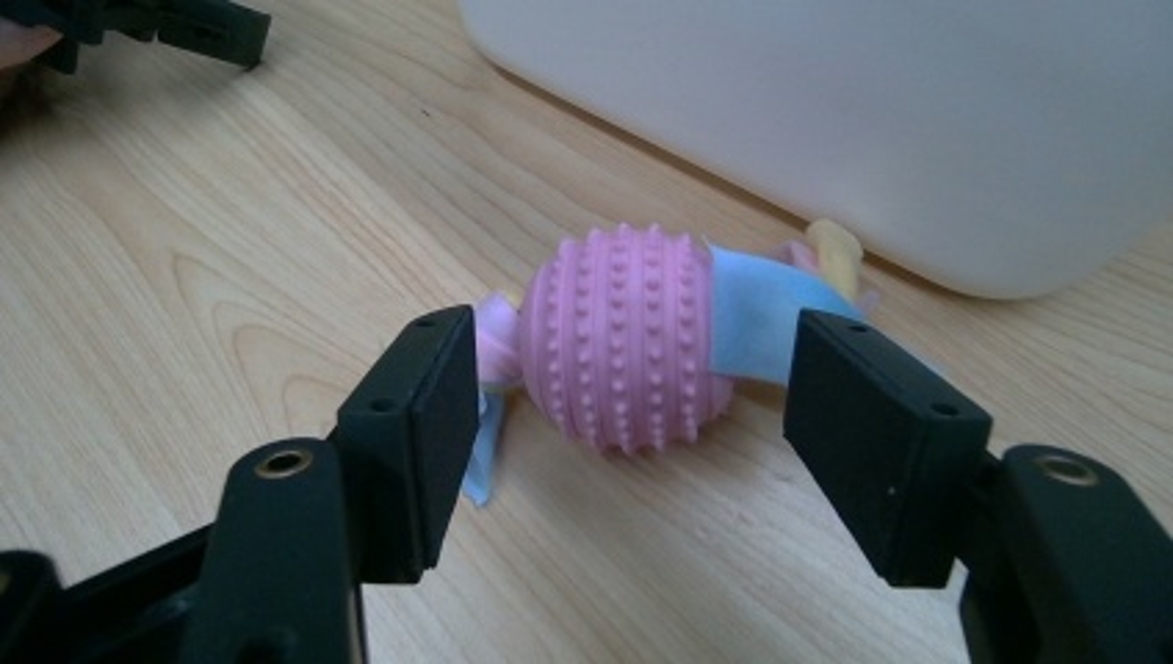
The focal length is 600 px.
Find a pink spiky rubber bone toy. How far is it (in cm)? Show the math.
Position in the image: (648, 319)
Opposite edges: (621, 225), (683, 438)
Apparent span = sqrt((683 - 621)**2 + (438 - 225)**2) = 222 px
Actual span ~ 5.1 cm
Depth = focal length * actual span / apparent span = 600 * 5.1 / 222 = 13.8 cm
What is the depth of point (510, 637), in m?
0.15
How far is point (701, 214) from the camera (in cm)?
20.9
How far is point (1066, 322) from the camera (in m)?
0.18
